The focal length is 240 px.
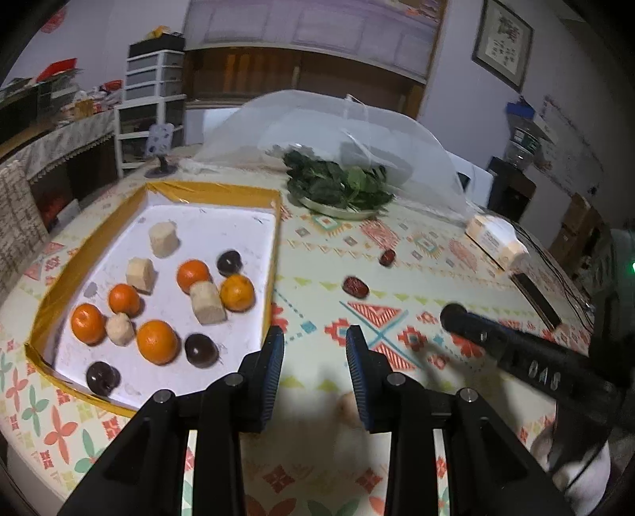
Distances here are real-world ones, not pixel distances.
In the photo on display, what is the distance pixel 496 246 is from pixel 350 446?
48.3cm

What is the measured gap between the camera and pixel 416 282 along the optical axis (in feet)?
1.041

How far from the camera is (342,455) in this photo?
143 mm

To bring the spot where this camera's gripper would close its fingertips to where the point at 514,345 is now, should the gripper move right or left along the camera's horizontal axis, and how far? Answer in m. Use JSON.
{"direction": "right", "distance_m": 0.102}

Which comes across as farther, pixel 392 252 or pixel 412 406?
pixel 392 252

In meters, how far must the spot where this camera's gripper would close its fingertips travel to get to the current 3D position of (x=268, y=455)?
0.103

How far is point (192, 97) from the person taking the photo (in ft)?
3.906

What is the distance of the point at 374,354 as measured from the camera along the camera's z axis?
3.73 inches

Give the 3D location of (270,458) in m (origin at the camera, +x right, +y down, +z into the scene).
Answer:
(-0.032, 0.135, 0.133)

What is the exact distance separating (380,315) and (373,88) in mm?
1542

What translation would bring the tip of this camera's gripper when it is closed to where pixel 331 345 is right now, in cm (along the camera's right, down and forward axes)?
(1.6, 3.6, 8.9)

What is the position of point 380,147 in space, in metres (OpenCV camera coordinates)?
(0.163, -0.308, 0.548)

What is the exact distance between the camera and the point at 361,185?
40.0 centimetres

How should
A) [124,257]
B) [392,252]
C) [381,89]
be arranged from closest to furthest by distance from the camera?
[124,257] < [392,252] < [381,89]

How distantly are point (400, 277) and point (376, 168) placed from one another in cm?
25.5

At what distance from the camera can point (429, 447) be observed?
0.150ft

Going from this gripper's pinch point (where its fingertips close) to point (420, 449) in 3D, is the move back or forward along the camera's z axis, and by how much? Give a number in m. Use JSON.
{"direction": "back", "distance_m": 0.084}

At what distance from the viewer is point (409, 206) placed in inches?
20.09

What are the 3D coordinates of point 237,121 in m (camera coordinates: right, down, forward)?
(-0.179, -0.337, 0.462)

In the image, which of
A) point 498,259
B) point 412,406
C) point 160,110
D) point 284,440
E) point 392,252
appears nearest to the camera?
point 412,406

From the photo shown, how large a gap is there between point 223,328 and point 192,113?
1.609 meters

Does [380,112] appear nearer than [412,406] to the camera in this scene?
No

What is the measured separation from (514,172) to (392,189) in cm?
136.4

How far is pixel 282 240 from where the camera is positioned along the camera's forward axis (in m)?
0.327

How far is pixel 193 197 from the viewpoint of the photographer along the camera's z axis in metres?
0.335

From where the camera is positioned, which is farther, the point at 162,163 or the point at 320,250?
the point at 162,163

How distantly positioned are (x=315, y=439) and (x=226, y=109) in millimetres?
1064
